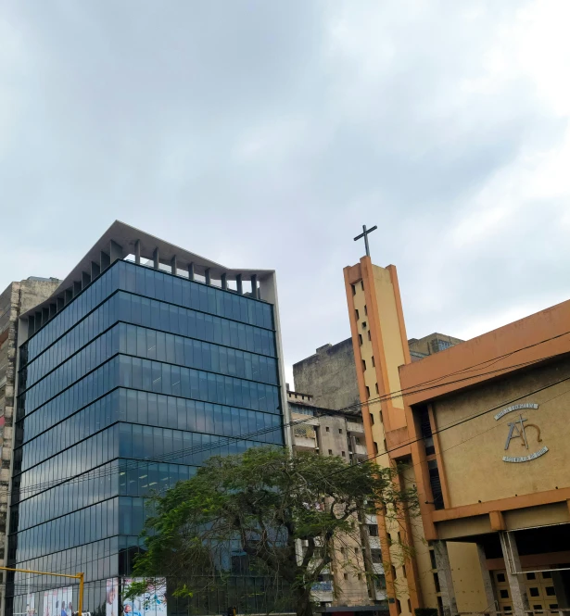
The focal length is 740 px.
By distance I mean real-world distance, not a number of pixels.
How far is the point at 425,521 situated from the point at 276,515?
26.2ft

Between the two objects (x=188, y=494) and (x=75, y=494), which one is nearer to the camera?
(x=188, y=494)

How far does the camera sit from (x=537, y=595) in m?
39.7

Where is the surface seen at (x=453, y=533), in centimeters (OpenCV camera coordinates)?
(857, 1145, 3775)

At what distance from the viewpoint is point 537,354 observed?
3488 centimetres

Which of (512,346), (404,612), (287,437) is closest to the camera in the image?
(512,346)

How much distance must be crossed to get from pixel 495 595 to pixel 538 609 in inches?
95.9

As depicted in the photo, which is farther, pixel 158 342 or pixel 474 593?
pixel 158 342

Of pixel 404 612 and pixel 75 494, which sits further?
pixel 75 494

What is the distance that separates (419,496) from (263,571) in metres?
9.16

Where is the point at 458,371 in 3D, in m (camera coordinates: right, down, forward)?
(8.95, 3.30, 38.38)

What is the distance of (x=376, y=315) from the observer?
5212 cm

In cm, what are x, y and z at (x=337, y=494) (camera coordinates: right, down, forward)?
(269, 948, 3778)

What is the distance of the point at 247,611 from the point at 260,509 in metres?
25.1

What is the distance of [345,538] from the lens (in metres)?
73.4

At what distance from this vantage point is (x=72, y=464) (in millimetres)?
68250

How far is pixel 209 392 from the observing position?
70.6 meters

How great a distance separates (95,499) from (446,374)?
36.7 metres

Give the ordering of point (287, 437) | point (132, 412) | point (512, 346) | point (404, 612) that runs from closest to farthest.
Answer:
1. point (512, 346)
2. point (404, 612)
3. point (132, 412)
4. point (287, 437)

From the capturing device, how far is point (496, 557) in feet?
137

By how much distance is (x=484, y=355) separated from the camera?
37.2 m

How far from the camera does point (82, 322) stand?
71.9m

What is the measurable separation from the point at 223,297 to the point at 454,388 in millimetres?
40847
